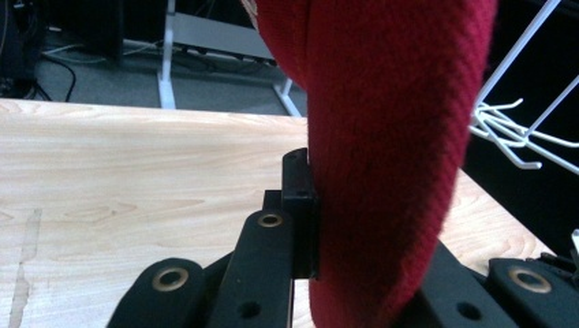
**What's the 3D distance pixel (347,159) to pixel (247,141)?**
The distance is about 40.6 cm.

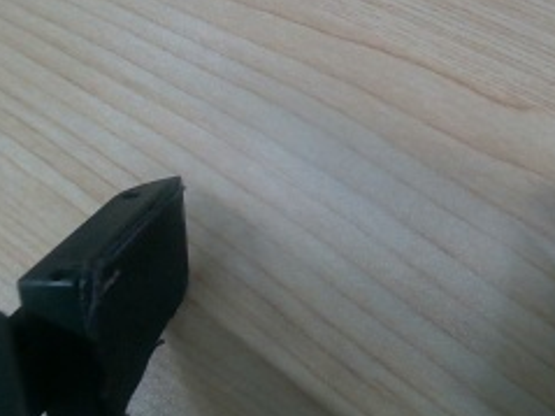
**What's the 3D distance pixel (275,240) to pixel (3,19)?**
The distance is about 10.5 cm.

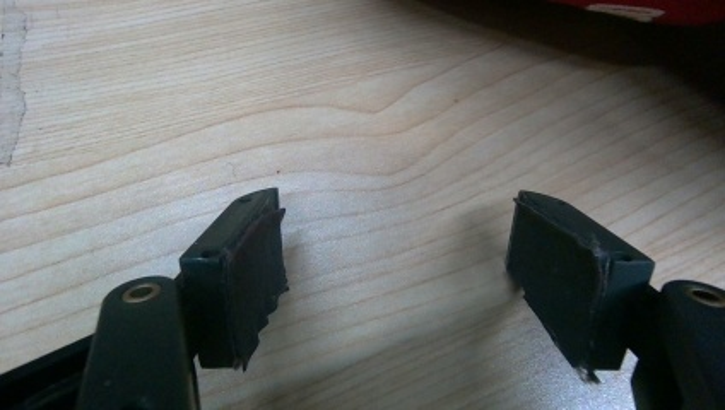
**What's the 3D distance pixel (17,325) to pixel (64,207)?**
The distance is about 3.4 cm.

